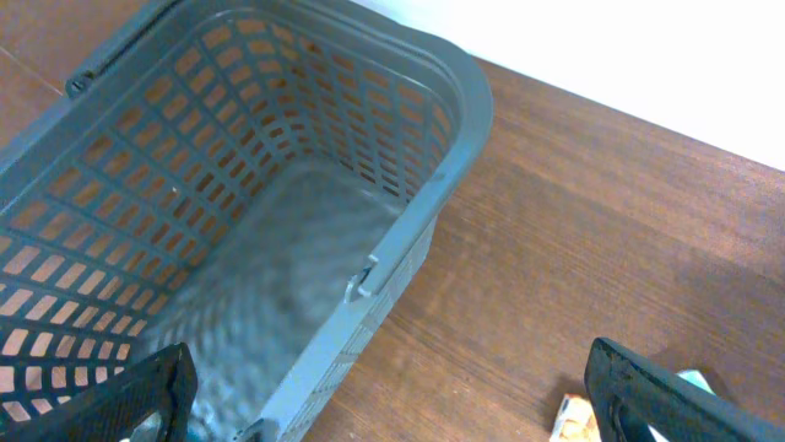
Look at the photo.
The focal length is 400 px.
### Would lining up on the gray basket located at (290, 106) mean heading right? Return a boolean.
false

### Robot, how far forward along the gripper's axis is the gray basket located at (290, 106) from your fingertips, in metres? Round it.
Projected onto the approach axis, the distance from the fingertips to the gray basket located at (290, 106) comes to 0.40 metres.

